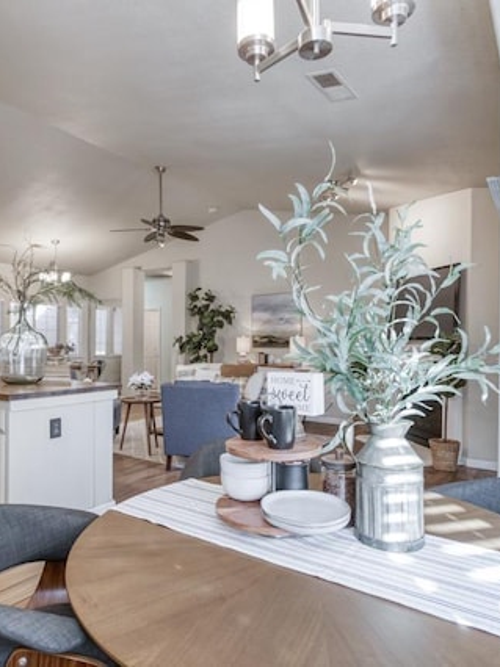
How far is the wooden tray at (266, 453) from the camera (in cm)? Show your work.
Edge pixels: (225, 451), (323, 447)
Real size ≈ 23.4 cm
Size in the image = √((323 - 225)² + (451 - 447)²) = 98 px
Focal length ≈ 480 px
Distance = focal length × real size / size in the image = 480 × 23.4 / 98 = 114.6 cm
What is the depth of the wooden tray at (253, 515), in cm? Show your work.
Edge pixels: (222, 521), (291, 535)
Real size ≈ 16.4 cm
Size in the image = √((291 - 222)² + (535 - 521)²) = 70 px
Distance = focal length × real size / size in the image = 480 × 16.4 / 70 = 112.5 cm
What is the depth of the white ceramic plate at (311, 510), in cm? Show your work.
Edge pixels: (261, 512), (351, 512)
Real size ≈ 21.1 cm
Size in the image = 351 - 261 = 90 px
Distance = focal length × real size / size in the image = 480 × 21.1 / 90 = 112.5 cm
